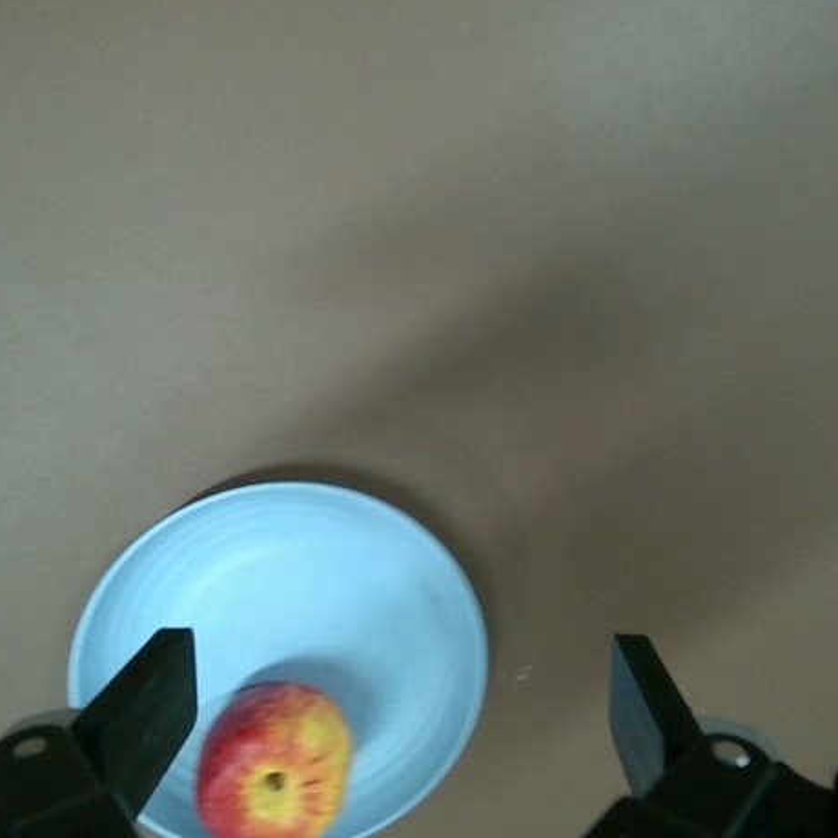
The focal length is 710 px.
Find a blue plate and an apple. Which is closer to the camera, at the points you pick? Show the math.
Blue plate: pixel (301, 582), depth: about 36.1 cm
Apple: pixel (275, 751), depth: about 31.4 cm
Compare the depths: 31.4 < 36.1
Answer: apple
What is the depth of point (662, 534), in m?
0.40
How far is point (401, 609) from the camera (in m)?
0.37
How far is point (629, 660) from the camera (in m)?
0.14
